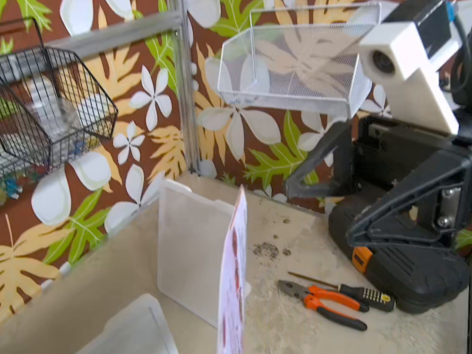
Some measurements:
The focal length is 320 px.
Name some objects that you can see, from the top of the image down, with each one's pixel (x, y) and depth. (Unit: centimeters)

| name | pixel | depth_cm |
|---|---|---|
| white wire basket | [308, 65] | 66.8 |
| clear plastic container | [193, 228] | 52.8 |
| orange-handled pliers | [312, 297] | 58.3 |
| screwdriver | [378, 299] | 56.5 |

